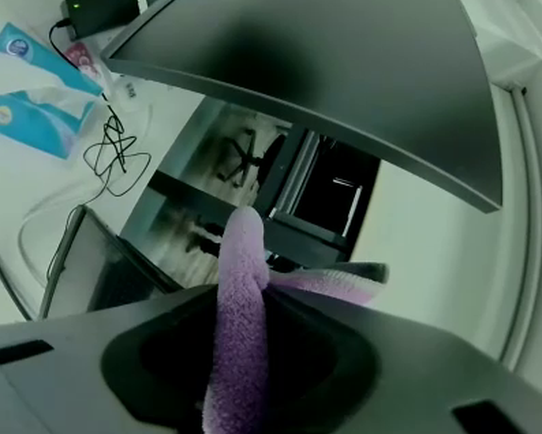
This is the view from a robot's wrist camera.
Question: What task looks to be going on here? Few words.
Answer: Probably wiping a screen with a cloth

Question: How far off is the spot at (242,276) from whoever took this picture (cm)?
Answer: 10.3

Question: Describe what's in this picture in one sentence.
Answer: A gripper holds a fuzzy purple cloth near a dark, flat panel, with a blue and white tissue pack and a tangled black cable on a white surface to the left.

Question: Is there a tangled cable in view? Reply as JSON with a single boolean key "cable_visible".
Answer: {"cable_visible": true}

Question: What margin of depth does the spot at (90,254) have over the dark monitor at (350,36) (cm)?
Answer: 3.7

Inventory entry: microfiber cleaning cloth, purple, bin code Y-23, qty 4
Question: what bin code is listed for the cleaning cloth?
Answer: Y-23

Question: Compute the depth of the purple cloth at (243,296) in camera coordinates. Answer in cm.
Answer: 9.9

